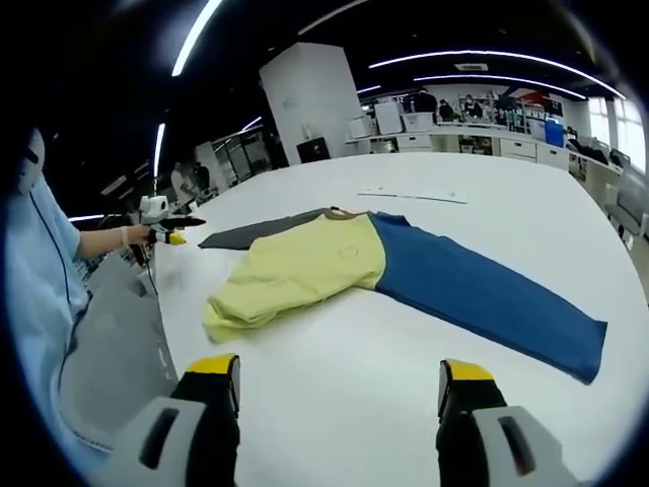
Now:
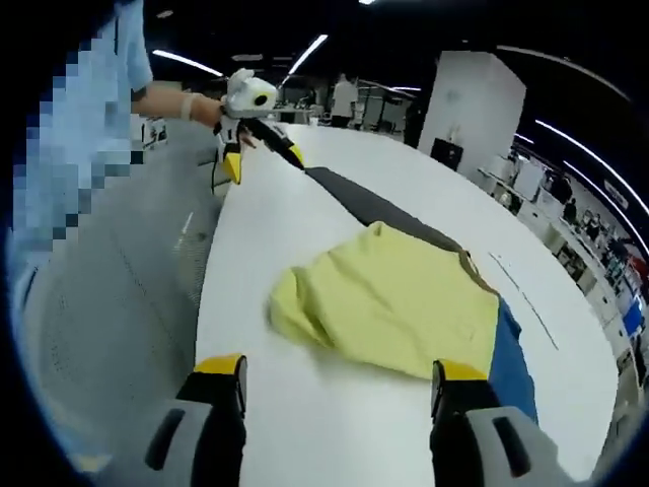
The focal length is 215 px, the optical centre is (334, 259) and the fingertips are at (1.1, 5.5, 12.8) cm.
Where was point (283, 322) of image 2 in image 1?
[217, 331]
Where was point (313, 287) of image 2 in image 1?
[221, 300]
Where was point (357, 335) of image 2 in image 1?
[261, 307]
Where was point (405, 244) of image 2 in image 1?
[277, 239]
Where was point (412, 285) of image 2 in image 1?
[288, 257]
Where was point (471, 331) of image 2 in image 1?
[354, 249]
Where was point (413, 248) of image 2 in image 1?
[284, 237]
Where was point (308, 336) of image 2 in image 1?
[233, 328]
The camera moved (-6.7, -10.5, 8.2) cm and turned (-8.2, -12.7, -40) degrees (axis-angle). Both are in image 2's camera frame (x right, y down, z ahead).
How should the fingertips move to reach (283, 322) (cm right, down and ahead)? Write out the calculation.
Same point in image 1: (217, 331)
Lens distortion: too large to triangulate
Depth by eye ≈ 20.1 cm
Right of the camera ≈ -5.1 cm
Down from the camera ≈ 6.2 cm
From the fingertips = (right, down, depth) - fingertips = (-5.1, 6.2, 20.1) - (1.1, 5.5, 12.8) = (-6.2, 0.7, 7.3) cm
Would closing now pinch that exact spot? no
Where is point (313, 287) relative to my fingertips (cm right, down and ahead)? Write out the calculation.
Same point in image 1: (221, 300)
Lens distortion: too large to triangulate
Depth by eye ≈ 21.2 cm
Right of the camera = (x - centre x) * depth / focal length = (313 - 334) * 21.2 / 215 = -2.1 cm
Down from the camera = (y - centre y) * depth / focal length = (287 - 259) * 21.2 / 215 = 2.8 cm
From the fingertips = (right, down, depth) - fingertips = (-2.1, 2.8, 21.2) - (1.1, 5.5, 12.8) = (-3.2, -2.7, 8.4) cm
Would closing now pinch that exact spot? no
